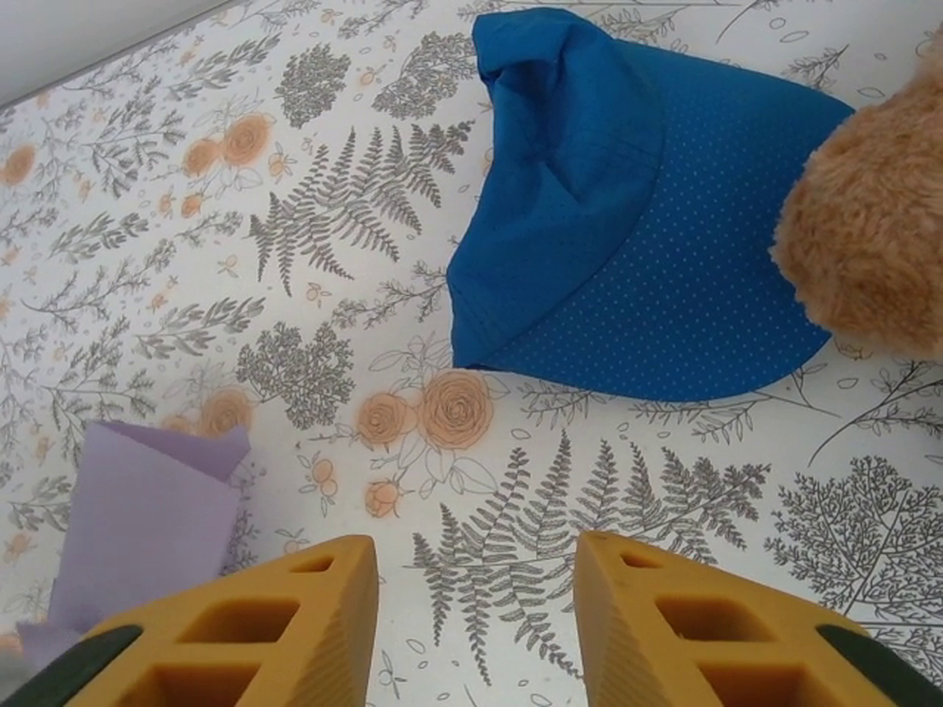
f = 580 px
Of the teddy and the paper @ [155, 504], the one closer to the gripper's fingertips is the teddy.
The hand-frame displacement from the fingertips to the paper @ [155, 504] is 163 mm to the left, 128 mm down and 161 mm forward.
